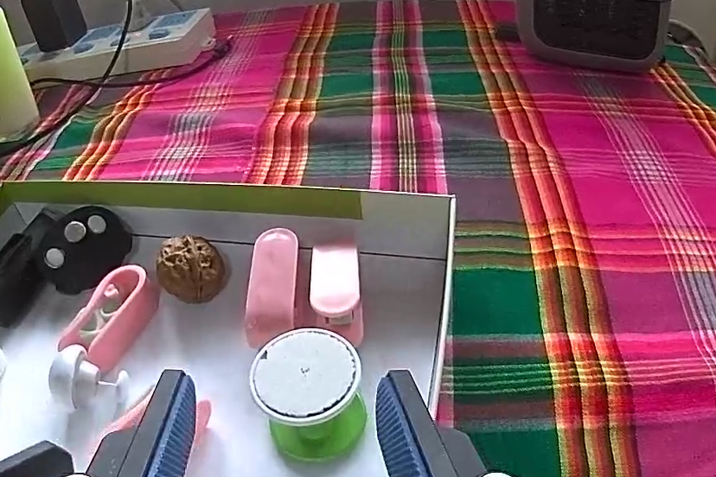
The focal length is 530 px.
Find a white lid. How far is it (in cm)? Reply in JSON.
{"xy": [306, 376], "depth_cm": 15.6}
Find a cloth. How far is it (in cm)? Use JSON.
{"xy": [671, 326], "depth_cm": 17.3}
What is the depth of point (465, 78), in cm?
33.6
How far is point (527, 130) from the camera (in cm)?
28.0
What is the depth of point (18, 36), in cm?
63.2
